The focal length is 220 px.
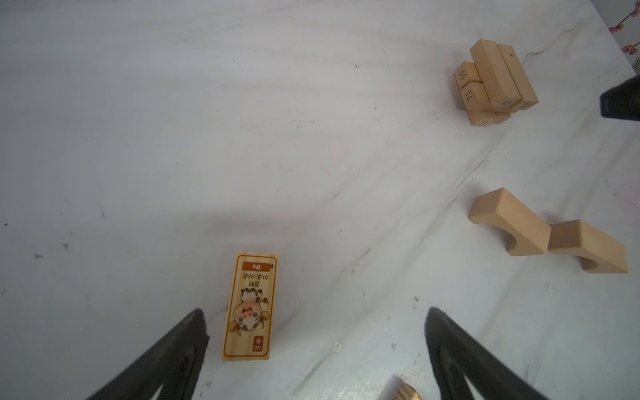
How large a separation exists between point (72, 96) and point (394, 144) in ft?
0.90

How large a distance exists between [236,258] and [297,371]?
0.274 feet

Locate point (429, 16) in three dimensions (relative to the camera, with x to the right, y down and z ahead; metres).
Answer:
(0.160, -0.236, 0.320)

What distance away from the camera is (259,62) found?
0.22m

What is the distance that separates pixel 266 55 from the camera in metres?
0.23

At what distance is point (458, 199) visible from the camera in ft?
0.77

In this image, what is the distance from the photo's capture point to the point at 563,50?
39.1 centimetres

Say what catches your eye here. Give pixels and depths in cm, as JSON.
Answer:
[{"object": "ox-printed tan block", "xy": [249, 304], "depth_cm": 14.5}]

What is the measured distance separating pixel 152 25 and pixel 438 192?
31.1cm

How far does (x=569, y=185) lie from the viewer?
11.21 inches

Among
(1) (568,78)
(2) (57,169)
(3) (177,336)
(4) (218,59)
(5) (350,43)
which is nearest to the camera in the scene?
(3) (177,336)

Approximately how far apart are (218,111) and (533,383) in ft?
1.15

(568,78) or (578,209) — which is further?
(568,78)

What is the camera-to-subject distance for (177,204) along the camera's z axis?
0.17 m

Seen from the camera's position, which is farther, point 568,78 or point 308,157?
point 568,78

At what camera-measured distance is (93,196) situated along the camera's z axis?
154 mm

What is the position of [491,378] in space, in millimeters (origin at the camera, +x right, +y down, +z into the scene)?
(47, 47, 61)

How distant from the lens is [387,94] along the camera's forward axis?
253 millimetres
